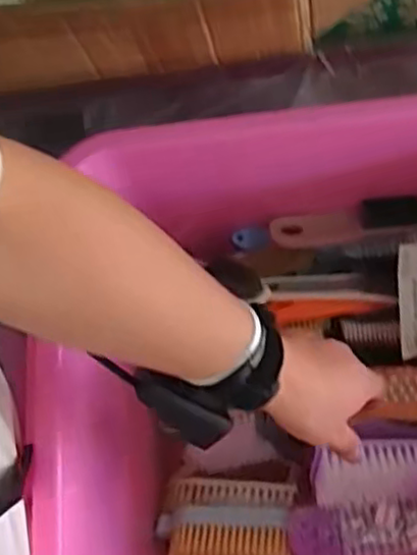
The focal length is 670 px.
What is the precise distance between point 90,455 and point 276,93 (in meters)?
0.369

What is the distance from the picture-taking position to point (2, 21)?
0.512m

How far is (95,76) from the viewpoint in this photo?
59.0 cm

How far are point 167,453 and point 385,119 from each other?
424mm

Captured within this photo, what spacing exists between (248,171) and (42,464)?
0.277 metres

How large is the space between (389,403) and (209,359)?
0.273 metres

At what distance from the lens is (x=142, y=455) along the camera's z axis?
71.2cm

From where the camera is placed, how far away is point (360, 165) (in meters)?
0.593

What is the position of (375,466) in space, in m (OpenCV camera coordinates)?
(0.147, 0.162, 0.598)

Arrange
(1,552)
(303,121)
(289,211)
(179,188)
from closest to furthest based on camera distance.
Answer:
(1,552), (303,121), (179,188), (289,211)

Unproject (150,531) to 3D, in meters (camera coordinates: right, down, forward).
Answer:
(-0.051, 0.239, 0.701)

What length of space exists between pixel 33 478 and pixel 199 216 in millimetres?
284

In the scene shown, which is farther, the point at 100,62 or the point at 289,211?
the point at 289,211

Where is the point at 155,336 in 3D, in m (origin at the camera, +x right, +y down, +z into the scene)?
(-0.028, 0.031, 0.390)

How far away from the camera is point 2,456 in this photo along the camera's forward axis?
1.504 feet

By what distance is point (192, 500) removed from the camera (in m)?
0.687

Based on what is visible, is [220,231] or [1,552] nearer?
[1,552]

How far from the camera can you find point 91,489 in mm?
635

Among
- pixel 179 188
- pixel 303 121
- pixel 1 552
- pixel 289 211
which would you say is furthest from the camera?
pixel 289 211

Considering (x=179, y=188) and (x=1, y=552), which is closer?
(x=1, y=552)

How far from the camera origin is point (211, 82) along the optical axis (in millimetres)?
607

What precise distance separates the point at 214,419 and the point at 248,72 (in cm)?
30.8

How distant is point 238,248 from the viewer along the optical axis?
2.419 ft
